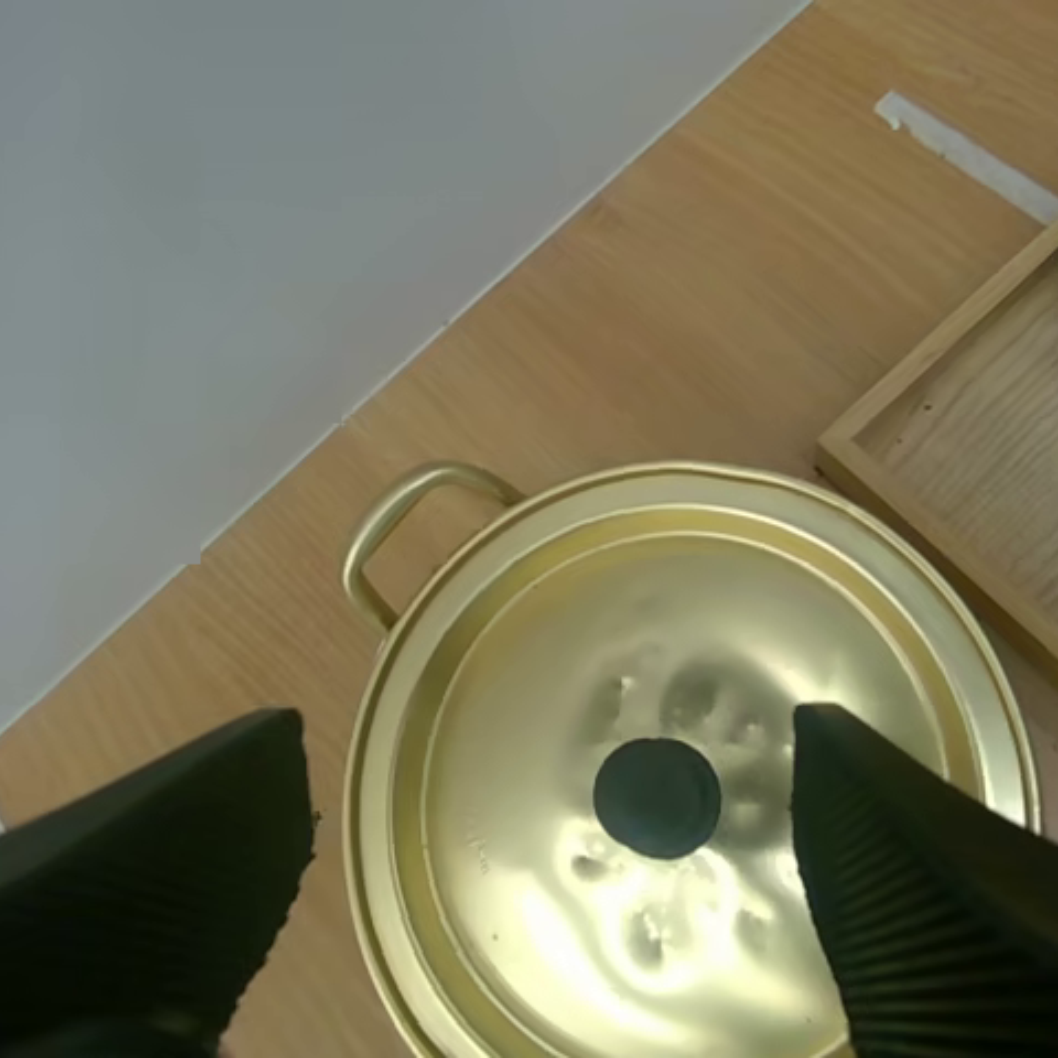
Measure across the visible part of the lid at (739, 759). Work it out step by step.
Actual size ≈ 16.8 cm
Opposite edges: (348, 762), (1031, 757)
Size in pixels = √((1031 - 348)² + (762 - 757)²) = 683 px
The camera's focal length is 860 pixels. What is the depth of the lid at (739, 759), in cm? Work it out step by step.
Distance from the camera = focal length × actual size / size in pixels = 860 × 16.8 / 683 = 21.2 cm
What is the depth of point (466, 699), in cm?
22.7
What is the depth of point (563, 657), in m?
0.222
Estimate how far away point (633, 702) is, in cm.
21.3
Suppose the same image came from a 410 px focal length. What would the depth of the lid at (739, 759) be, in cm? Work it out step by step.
Distance from the camera = focal length × actual size / size in pixels = 410 × 16.8 / 683 = 10.1 cm
